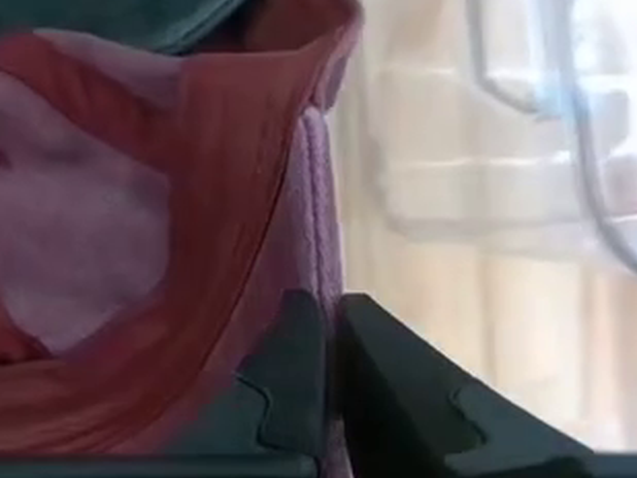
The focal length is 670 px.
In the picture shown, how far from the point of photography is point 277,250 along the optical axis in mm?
118

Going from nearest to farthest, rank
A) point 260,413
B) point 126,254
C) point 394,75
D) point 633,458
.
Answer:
point 633,458
point 260,413
point 126,254
point 394,75

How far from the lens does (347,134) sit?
10.27 inches

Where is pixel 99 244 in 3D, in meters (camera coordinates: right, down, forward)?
(-0.051, 0.001, 0.152)

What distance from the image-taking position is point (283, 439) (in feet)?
0.20

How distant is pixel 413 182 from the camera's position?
0.28 meters

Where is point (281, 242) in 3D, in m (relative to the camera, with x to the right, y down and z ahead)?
(-0.007, 0.000, 0.116)

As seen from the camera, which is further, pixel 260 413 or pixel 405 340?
pixel 405 340

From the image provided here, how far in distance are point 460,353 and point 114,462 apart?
265mm

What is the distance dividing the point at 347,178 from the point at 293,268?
0.502 feet

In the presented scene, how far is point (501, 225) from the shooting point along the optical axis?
301 mm

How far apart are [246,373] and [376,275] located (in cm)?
19.5

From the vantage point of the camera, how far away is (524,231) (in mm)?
308

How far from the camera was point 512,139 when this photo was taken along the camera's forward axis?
305mm

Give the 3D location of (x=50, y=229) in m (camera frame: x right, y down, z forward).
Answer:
(-0.063, -0.002, 0.152)

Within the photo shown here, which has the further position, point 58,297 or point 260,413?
point 58,297

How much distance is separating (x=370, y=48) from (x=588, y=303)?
0.16 metres

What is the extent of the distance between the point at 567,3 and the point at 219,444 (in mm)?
322

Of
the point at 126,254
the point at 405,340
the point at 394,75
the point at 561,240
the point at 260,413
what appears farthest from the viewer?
the point at 561,240

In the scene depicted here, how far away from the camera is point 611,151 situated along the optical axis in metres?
0.34

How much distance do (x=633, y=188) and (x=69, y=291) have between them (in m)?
0.29

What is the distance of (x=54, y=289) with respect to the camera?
6.01 inches

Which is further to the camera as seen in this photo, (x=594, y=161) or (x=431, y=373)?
(x=594, y=161)
